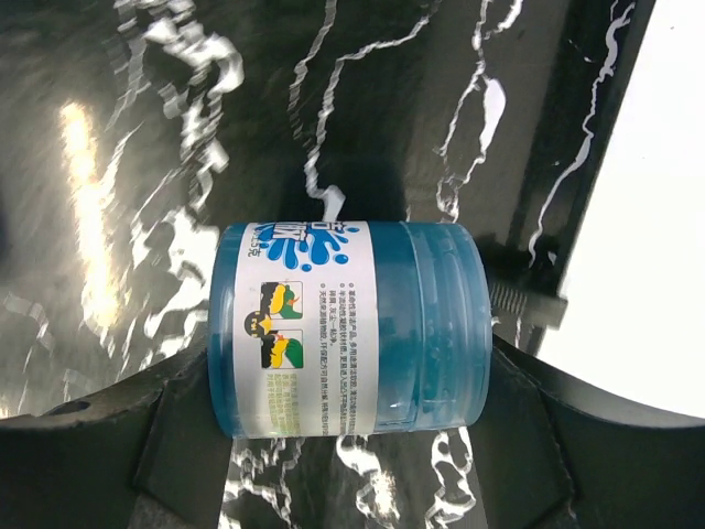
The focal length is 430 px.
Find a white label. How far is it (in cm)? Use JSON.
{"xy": [304, 325], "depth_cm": 10.3}
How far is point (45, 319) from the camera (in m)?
0.18
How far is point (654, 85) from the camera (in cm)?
13.7
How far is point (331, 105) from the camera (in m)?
0.16
